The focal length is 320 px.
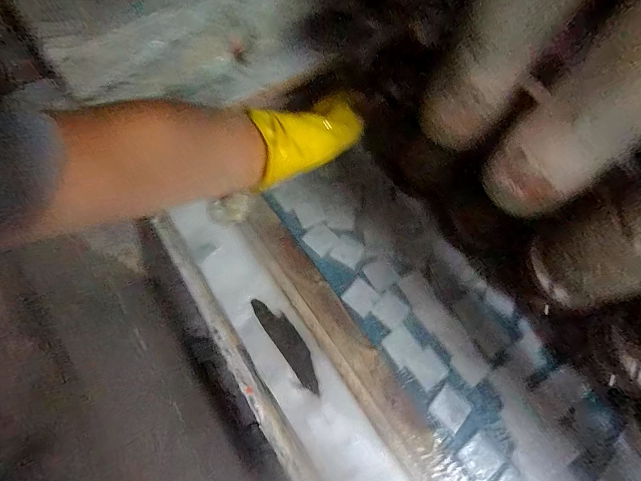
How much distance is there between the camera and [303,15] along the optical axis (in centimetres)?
38.5

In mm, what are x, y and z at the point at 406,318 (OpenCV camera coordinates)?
(135, 122, 504)

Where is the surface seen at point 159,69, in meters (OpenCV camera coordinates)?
(-0.169, -0.180, 0.336)

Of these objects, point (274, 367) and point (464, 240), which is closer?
point (274, 367)

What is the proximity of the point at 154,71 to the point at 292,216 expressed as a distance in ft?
0.954

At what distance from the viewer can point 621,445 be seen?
43.9 centimetres

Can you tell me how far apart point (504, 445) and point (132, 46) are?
0.648m

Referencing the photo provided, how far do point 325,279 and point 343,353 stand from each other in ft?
0.387

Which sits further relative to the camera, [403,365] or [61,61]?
[403,365]

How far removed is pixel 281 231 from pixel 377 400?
30.1 centimetres

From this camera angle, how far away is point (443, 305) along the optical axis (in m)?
0.514

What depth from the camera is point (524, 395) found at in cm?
46.7

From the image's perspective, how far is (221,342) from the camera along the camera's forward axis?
37.6cm

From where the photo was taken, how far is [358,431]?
457mm

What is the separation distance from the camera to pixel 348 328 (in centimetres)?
49.6

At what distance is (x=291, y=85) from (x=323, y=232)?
23.4cm

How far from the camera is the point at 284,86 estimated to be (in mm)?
441

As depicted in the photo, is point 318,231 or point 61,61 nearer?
point 61,61

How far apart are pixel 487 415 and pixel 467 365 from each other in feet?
0.224

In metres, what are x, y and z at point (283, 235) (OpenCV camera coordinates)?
(-0.064, -0.009, 0.549)

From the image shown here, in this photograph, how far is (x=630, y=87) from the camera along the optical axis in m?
0.294
